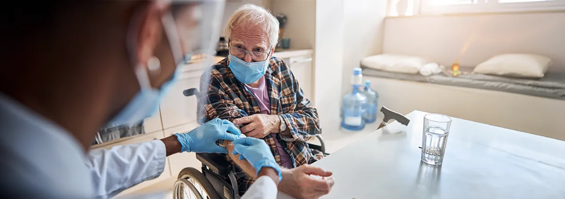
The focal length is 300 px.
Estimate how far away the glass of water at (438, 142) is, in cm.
92.7
